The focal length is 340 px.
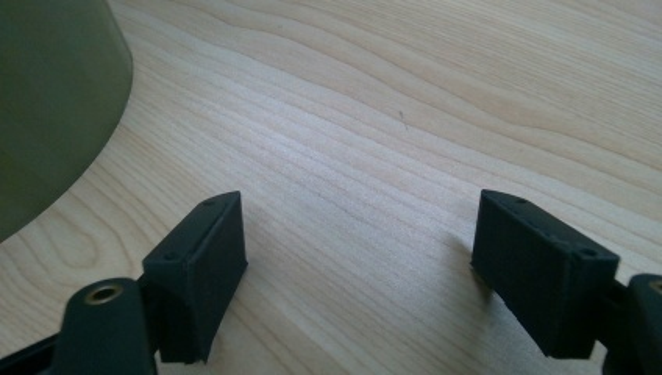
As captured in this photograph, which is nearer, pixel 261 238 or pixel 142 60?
pixel 261 238

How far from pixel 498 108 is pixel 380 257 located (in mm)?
80

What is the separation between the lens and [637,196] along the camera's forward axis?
11.5 cm

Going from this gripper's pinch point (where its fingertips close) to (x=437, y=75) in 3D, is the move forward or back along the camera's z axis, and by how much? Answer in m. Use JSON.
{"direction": "forward", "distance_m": 0.032}

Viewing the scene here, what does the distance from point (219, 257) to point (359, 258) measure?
4.6 centimetres

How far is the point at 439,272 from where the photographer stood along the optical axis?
0.102 meters

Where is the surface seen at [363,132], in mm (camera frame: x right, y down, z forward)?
(13, -22, 129)

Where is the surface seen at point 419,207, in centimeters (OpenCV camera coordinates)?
(3.0, 0.6, 11.3)

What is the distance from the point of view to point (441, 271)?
4.04 inches

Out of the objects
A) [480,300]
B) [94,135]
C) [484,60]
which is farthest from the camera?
[484,60]

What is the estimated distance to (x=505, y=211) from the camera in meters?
0.077

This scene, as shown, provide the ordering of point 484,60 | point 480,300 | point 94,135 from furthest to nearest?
point 484,60 → point 94,135 → point 480,300

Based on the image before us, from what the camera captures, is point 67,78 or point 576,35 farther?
point 576,35

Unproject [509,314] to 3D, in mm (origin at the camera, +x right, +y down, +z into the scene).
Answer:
(52, 36, 96)

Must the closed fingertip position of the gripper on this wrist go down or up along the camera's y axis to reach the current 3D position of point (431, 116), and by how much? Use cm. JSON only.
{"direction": "up", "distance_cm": 3.7}

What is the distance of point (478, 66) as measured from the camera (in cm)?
14.7

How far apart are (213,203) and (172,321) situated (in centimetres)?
3.0

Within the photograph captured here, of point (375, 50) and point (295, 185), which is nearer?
point (295, 185)

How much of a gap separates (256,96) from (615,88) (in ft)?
0.489

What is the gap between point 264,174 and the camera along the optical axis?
12.0 cm

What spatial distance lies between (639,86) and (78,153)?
21.9 cm

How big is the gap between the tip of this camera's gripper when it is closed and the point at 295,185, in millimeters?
23

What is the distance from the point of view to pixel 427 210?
0.370 ft

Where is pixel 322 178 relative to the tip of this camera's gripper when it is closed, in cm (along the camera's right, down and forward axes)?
(-1.2, -1.2, 0.7)

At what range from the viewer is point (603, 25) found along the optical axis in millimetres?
160

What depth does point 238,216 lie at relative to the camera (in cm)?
8.7

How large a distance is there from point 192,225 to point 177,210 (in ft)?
0.149
